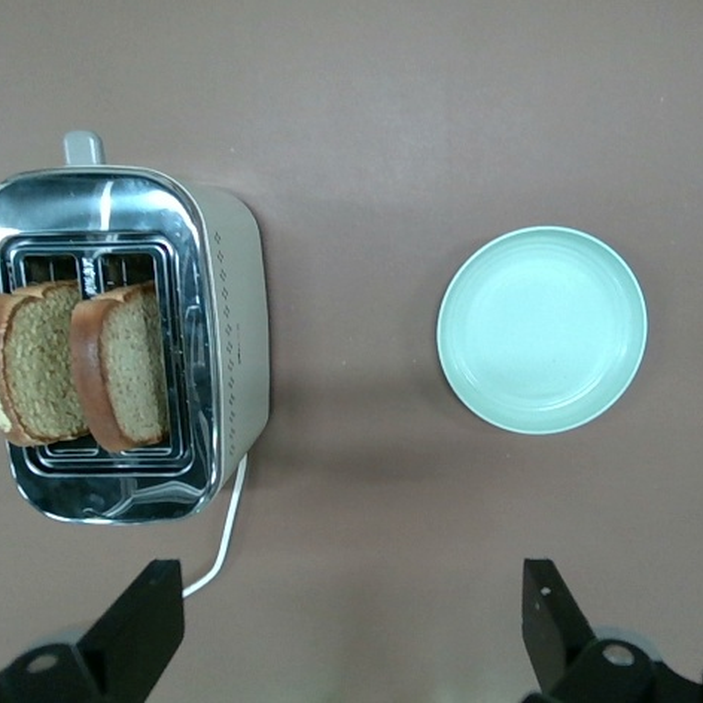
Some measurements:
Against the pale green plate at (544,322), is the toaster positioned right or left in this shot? left
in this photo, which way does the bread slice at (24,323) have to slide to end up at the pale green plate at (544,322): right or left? right
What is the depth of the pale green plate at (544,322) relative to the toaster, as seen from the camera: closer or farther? farther
